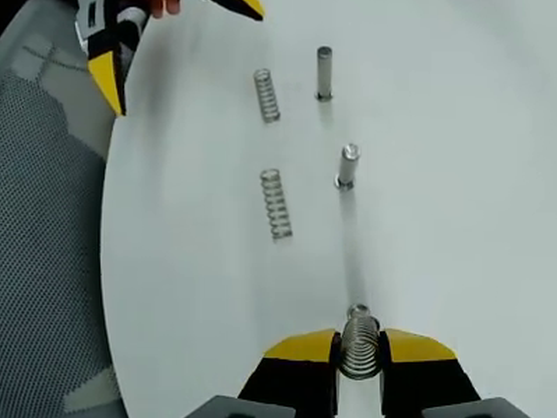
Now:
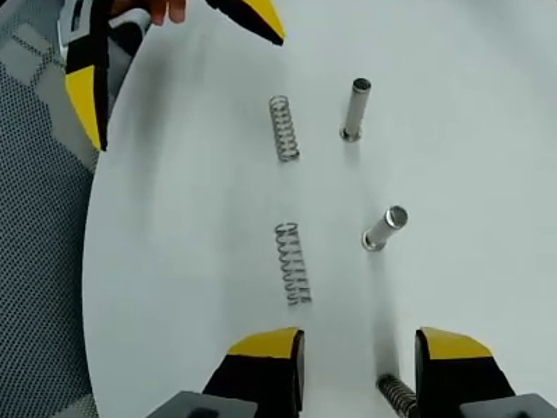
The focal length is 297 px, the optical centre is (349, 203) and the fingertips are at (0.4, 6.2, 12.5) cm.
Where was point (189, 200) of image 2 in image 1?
[190, 162]
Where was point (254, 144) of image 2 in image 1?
[242, 111]
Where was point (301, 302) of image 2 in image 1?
[284, 236]
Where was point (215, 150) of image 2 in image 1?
[211, 118]
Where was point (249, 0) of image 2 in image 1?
out of view
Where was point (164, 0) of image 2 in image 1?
out of view
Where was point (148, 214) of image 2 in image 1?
[158, 178]
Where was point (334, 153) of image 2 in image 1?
[310, 112]
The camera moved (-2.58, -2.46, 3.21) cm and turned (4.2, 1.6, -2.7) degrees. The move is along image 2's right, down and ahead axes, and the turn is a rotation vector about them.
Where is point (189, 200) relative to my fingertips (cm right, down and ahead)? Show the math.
In image 1: (190, 162)
Lens distortion: too large to triangulate
Estimated depth ~ 19.0 cm
Right of the camera ~ -11.5 cm
Down from the camera ~ -0.2 cm
From the fingertips = (right, down, depth) - fingertips = (-11.5, -0.2, 19.0) - (0.4, 6.2, 12.5) = (-11.9, -6.4, 6.5) cm
Between the fingers? no
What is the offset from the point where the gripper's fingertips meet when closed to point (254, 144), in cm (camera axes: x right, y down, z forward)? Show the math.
In image 1: (242, 111)
Lens distortion: too large to triangulate
Estimated depth ~ 21.1 cm
Right of the camera ~ -7.1 cm
Down from the camera ~ -4.4 cm
From the fingertips = (right, down, depth) - fingertips = (-7.1, -4.4, 21.1) - (0.4, 6.2, 12.5) = (-7.5, -10.6, 8.6) cm
Between the fingers? no
